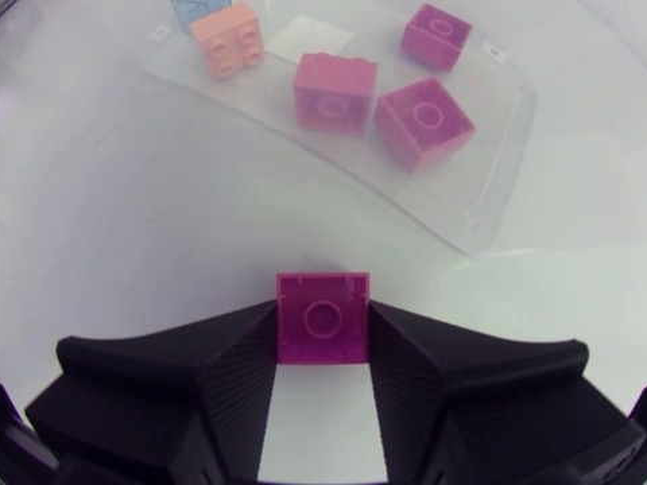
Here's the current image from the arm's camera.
**Question:** Camera-to-pixel (345, 442) range?
A. 27.6 centimeters B. 11.2 centimeters C. 17.6 centimeters
**Answer:** B

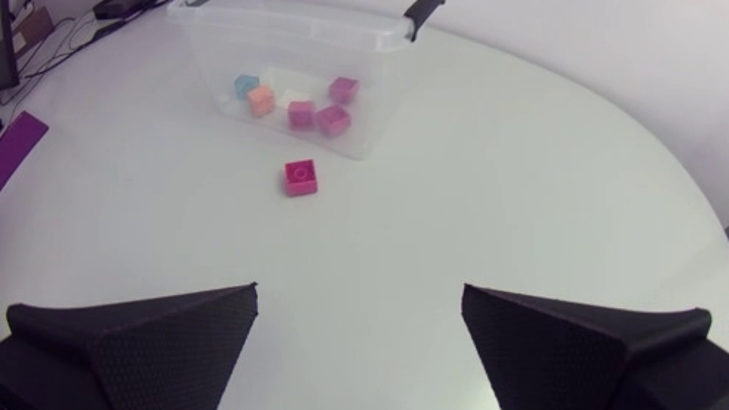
**Question:** Camera-to-pixel (339, 235) range?
A. 3.8 centimeters B. 33.7 centimeters C. 16.3 centimeters D. 7.9 centimeters
**Answer:** B

